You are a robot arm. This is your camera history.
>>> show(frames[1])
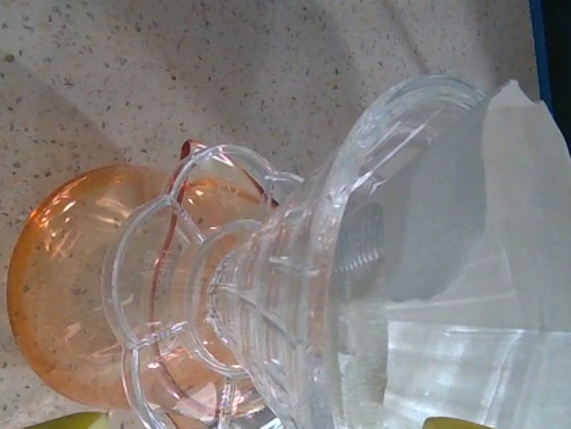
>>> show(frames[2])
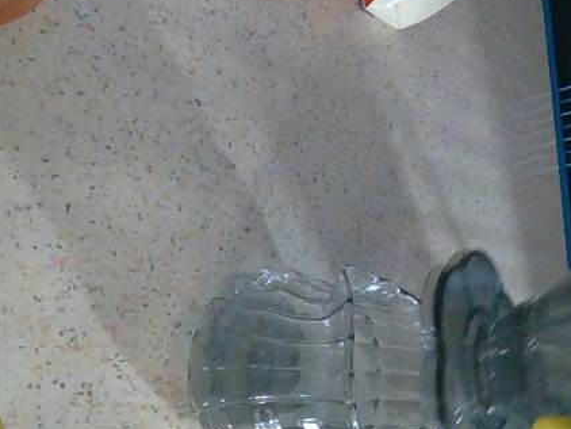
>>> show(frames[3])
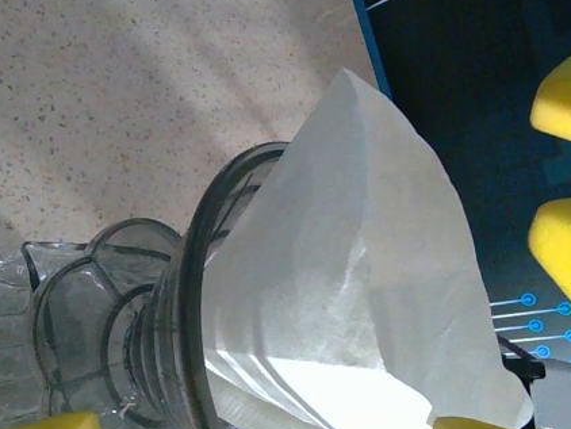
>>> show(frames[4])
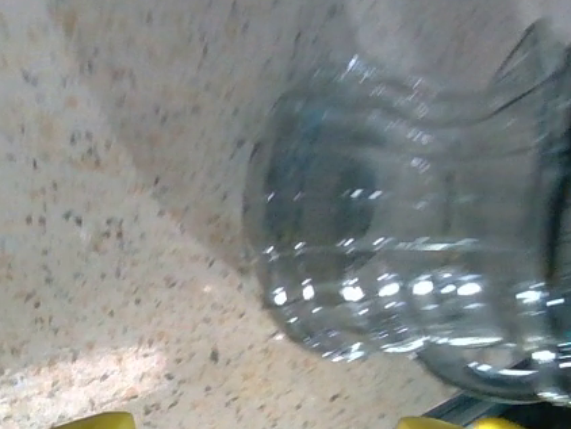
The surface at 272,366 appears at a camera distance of 7.7 in.
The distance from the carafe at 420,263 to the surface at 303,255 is 1.4 in.
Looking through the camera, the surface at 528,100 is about 5.2 in away.
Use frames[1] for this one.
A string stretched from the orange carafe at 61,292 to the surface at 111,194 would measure 1.9 in.
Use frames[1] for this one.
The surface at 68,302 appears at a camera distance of 8.5 in.
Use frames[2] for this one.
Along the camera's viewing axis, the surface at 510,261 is 21.9 in out.
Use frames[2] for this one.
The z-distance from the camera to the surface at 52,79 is 9.1 in.
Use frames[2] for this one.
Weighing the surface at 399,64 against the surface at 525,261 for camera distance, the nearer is the surface at 399,64.
